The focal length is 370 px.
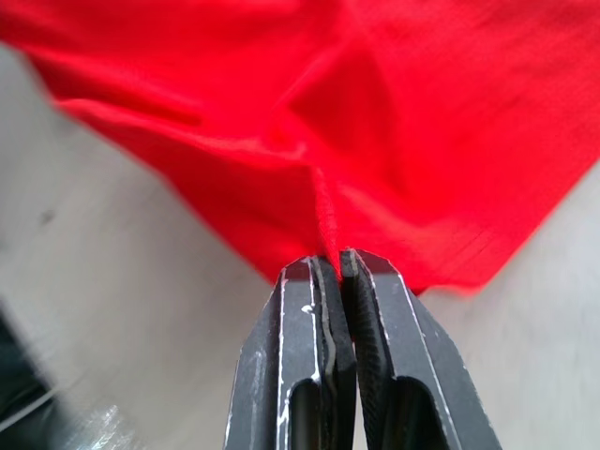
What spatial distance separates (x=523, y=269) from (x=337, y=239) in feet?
0.303

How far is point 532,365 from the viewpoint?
14.3cm

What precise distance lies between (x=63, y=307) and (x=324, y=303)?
0.179 m

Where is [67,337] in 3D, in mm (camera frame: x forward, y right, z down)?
(186, -119, 58)

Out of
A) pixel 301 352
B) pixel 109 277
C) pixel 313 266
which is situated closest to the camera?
pixel 301 352

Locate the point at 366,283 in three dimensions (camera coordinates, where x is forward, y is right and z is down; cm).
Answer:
(7.5, 1.3, 1.2)

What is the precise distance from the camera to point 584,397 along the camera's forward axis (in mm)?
137

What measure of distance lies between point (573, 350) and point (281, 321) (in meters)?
0.138

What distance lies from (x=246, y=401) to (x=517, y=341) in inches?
5.20

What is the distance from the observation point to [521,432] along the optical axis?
5.46 inches

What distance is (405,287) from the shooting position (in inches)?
2.84

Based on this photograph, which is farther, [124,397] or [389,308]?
[124,397]

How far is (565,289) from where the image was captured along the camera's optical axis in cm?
14.4

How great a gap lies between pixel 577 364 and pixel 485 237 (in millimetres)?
59

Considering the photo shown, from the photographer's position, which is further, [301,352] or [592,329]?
[592,329]

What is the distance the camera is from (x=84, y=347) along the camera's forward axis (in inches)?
7.18

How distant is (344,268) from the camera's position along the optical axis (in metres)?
0.085

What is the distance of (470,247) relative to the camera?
0.487 ft

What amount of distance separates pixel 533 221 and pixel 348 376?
12.9 cm

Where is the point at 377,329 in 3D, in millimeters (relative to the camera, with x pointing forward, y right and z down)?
(65, 14, 19)

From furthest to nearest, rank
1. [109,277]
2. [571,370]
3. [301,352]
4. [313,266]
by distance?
[109,277] > [571,370] > [313,266] > [301,352]

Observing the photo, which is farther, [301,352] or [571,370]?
[571,370]

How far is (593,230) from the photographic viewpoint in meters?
0.144
